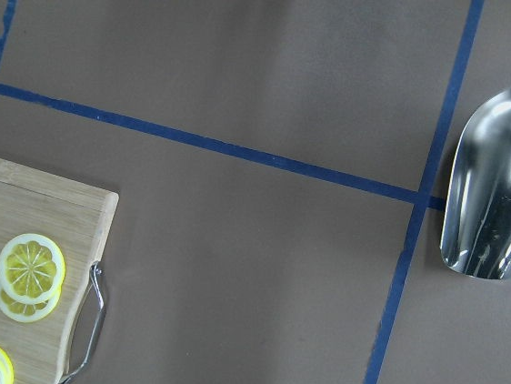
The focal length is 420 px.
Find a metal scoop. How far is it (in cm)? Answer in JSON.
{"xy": [492, 227], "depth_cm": 32.0}
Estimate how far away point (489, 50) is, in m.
0.34
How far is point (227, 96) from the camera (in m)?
0.36
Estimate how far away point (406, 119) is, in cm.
34.8
